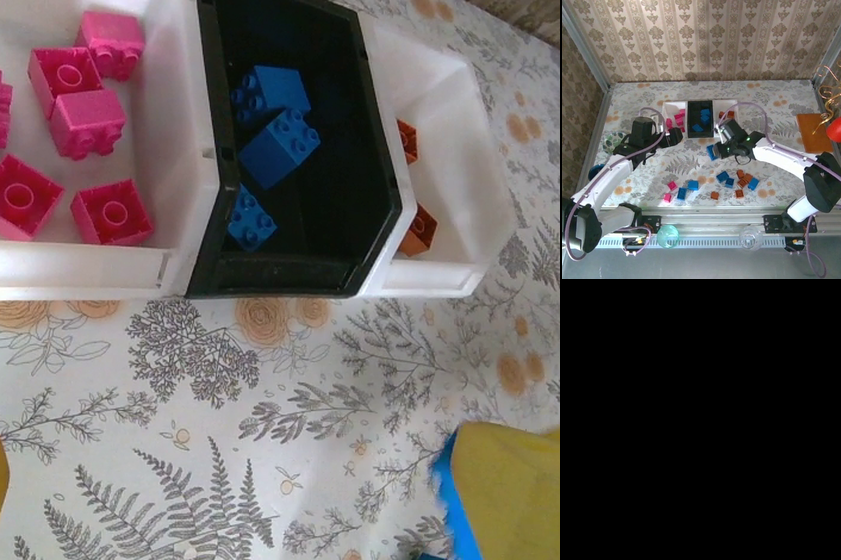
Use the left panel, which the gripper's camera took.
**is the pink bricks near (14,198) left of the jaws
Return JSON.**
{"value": true}

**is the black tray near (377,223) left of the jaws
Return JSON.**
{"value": false}

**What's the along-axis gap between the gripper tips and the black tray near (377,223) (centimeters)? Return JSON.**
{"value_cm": 19.0}

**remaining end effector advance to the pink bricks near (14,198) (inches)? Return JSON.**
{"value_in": 5.8}

